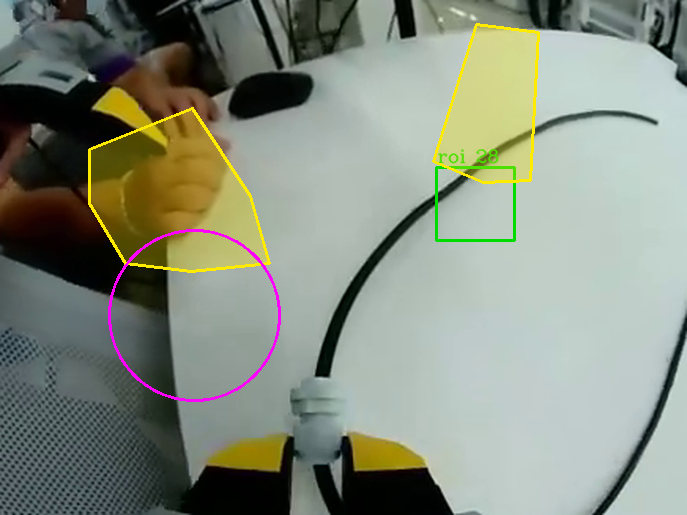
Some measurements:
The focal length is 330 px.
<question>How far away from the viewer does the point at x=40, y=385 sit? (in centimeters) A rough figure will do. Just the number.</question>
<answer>13</answer>
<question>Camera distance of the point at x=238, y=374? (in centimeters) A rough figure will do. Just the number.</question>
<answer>18</answer>
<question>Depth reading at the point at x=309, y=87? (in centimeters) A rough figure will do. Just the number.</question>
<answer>34</answer>
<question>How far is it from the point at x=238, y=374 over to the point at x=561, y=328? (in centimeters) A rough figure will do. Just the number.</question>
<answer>20</answer>
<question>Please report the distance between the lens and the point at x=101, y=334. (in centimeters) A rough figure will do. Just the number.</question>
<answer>19</answer>
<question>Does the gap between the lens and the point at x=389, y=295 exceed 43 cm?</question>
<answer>no</answer>
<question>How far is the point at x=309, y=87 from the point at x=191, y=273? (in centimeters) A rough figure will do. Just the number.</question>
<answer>25</answer>
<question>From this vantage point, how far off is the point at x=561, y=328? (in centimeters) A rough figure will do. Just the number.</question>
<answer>17</answer>
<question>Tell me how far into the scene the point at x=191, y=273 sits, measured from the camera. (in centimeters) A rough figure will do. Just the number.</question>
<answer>23</answer>
